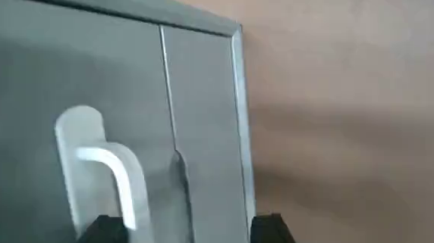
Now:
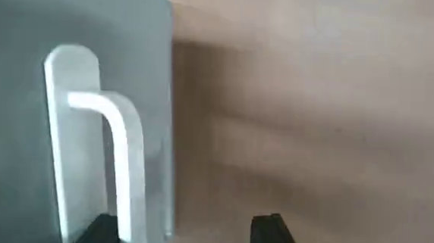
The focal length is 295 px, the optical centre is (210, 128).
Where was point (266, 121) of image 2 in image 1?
[364, 138]
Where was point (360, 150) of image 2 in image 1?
out of view
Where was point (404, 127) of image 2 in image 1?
out of view
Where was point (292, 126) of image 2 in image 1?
[396, 141]
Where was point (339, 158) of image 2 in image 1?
out of view
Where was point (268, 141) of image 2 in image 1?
[367, 159]
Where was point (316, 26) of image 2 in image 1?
[416, 30]
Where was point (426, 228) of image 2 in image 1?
out of view
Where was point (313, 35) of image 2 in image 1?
[414, 41]
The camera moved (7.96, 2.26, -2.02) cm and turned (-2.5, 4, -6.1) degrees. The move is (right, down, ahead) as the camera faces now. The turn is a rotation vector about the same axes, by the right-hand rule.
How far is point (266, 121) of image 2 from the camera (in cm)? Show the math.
Same point in image 1: (364, 138)
Lens distortion: small
With the camera's turn undone = (364, 138) rotated by (2.5, -4, 6.1) degrees = (337, 140)
Shift in x = 337 − 266 = 71 px
Pixels from centre = 337 − 210 = 127 px
Depth = (focal length × move right − pixels from centre × move ahead) ÷ shift = (295 × 7.96 − 127 × (-2.02)) ÷ 71 = (2348.2 − (-256.54)) ÷ 71 = 2604.74 ÷ 71 = 36.7 cm
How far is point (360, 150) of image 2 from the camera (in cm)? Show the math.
Same point in image 1: out of view, so can't triangulate
Depth ≈ 32.7 cm
